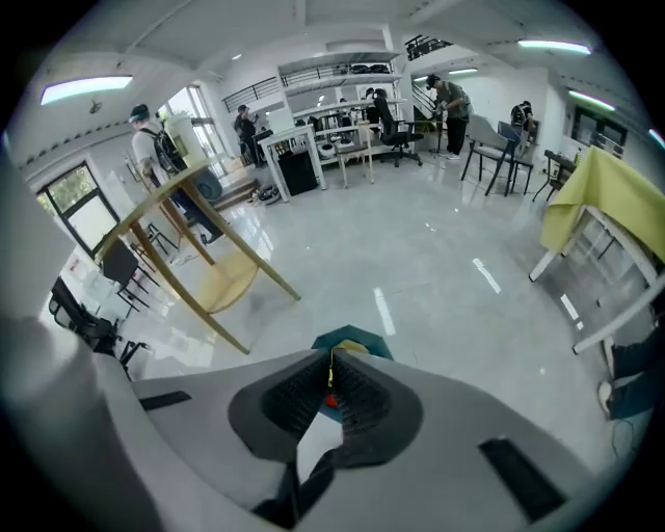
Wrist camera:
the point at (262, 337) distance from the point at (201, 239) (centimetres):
202.7
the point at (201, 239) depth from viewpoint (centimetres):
180.1
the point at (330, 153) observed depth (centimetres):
228.1
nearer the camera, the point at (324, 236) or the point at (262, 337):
point at (262, 337)
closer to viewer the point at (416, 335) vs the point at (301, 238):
point at (416, 335)
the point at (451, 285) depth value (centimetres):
67.4
